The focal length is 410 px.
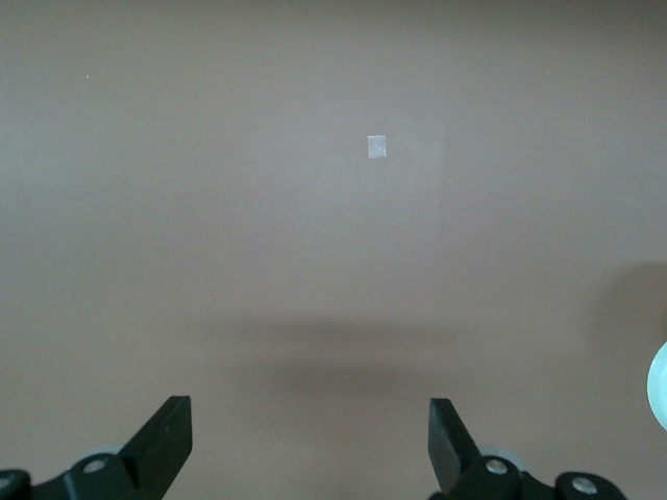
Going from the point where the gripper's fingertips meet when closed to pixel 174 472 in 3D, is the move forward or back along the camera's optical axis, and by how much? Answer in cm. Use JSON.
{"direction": "back", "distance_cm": 3.0}

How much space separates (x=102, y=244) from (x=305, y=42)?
400mm

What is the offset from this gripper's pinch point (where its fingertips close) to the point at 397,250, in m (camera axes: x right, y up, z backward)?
(0.094, 0.068, -0.393)

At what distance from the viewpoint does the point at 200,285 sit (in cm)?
57.1

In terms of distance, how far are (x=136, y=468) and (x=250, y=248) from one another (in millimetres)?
461

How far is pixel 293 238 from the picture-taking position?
0.561 m

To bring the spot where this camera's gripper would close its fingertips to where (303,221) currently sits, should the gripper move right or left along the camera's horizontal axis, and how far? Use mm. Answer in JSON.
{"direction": "left", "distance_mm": 35}

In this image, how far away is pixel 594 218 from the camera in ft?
1.785

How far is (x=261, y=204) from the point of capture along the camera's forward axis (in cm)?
55.9

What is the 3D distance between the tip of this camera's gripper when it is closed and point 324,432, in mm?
459

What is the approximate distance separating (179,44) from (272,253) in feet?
1.022

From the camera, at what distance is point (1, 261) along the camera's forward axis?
58.0 cm

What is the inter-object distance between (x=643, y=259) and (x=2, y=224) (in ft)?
2.955

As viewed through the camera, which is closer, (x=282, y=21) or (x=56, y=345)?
(x=282, y=21)

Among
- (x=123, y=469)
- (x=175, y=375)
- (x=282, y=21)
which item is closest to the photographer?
(x=123, y=469)

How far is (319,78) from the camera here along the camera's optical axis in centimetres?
54.2

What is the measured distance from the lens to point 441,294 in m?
0.561

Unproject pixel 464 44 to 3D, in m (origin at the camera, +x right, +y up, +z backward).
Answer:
(0.169, 0.279, -0.531)

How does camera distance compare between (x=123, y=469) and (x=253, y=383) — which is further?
(x=253, y=383)

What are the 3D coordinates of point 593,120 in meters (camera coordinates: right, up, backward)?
(0.342, 0.179, -0.533)

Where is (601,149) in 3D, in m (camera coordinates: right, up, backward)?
(0.355, 0.141, -0.536)

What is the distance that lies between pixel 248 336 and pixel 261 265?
0.344ft

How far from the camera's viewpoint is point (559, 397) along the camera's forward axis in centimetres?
56.4

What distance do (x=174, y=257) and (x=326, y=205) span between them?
227mm

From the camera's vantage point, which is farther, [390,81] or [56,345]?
[56,345]

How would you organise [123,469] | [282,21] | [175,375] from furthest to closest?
[175,375] > [282,21] > [123,469]

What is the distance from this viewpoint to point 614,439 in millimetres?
565
